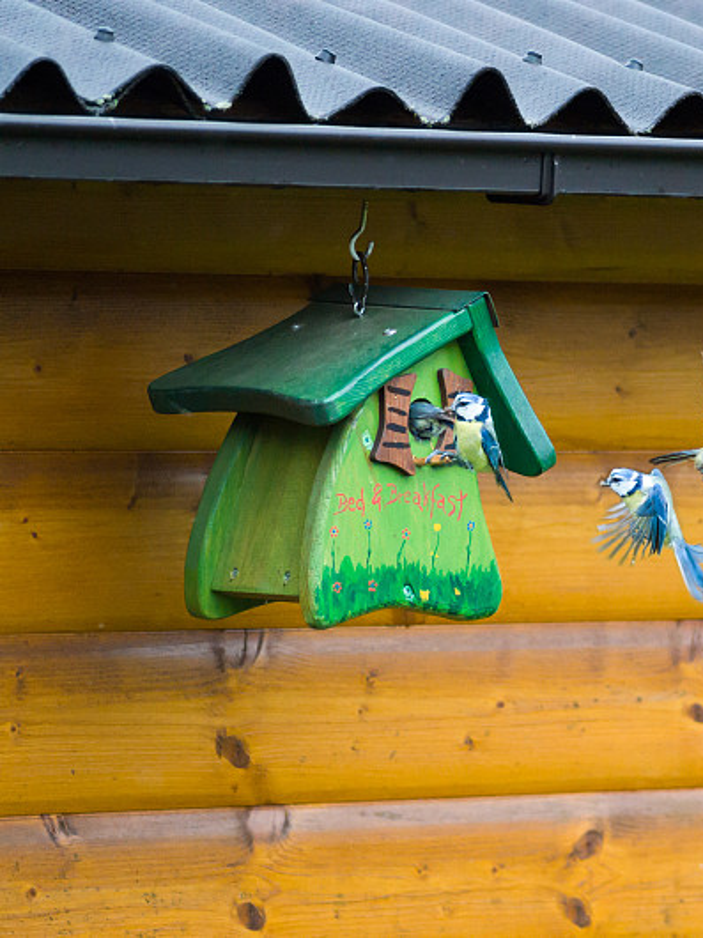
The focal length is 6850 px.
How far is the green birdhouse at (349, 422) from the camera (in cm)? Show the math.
Opposite edges: (154, 410), (535, 412)
Actual span: about 28.3 cm
Span in pixels = sqrt((535 - 154)^2 + (412 - 410)^2) = 381 px
Distance from the camera = focal length * actual span / span in pixels = 6850 * 28.3 / 381 = 508.8 cm
